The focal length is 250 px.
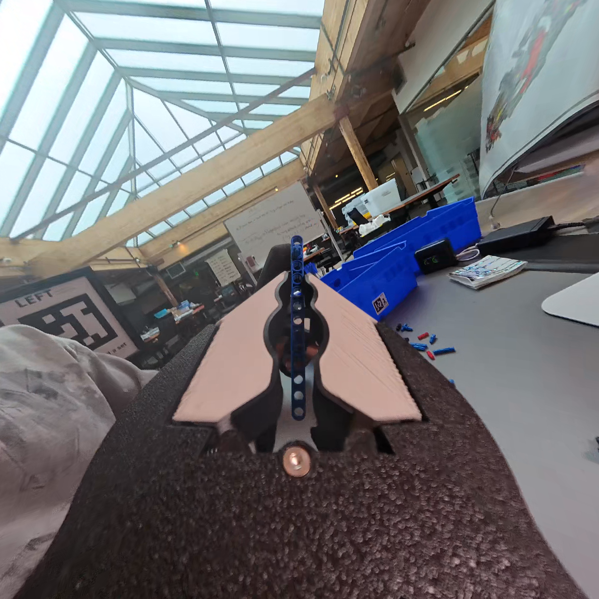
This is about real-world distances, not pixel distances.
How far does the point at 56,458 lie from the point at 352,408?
13.66 inches

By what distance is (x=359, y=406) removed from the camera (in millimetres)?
66

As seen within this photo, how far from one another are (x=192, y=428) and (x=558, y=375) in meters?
0.286

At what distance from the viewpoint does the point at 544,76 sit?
200 millimetres

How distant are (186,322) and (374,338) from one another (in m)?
4.888

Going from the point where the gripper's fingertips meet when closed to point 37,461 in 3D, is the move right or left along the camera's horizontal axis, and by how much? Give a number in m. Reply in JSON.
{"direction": "left", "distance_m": 0.251}

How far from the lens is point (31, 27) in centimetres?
341.6

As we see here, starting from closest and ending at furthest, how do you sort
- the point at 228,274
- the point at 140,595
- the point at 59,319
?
the point at 140,595 → the point at 59,319 → the point at 228,274

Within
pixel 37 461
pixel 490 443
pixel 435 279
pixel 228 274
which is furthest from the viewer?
pixel 228 274

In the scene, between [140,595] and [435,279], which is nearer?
[140,595]

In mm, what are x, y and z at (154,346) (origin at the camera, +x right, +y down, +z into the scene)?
(-1869, 606, 3241)

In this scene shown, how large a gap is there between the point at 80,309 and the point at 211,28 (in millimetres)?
5902

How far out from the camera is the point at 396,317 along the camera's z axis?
0.467m

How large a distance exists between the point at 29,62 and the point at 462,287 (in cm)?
626.4

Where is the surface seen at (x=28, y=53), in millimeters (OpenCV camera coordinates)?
(-3826, -3482, 3553)

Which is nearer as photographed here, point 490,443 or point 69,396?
point 490,443

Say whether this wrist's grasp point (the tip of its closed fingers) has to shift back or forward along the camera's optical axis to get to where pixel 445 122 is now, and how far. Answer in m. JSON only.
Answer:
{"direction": "forward", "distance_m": 4.583}

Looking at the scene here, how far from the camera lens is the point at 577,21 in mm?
173

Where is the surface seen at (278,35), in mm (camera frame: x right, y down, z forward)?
(-383, -4807, 4575)

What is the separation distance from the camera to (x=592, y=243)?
0.361 metres

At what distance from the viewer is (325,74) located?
4.847 meters

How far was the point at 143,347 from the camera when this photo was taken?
79.5cm

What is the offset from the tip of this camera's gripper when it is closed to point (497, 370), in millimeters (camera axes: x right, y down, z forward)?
(193, 84, 92)

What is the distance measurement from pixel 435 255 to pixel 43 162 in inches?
269.92

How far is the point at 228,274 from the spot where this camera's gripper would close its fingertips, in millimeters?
2544

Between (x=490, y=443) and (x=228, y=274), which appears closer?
(x=490, y=443)

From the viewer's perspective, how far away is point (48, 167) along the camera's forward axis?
471.4cm
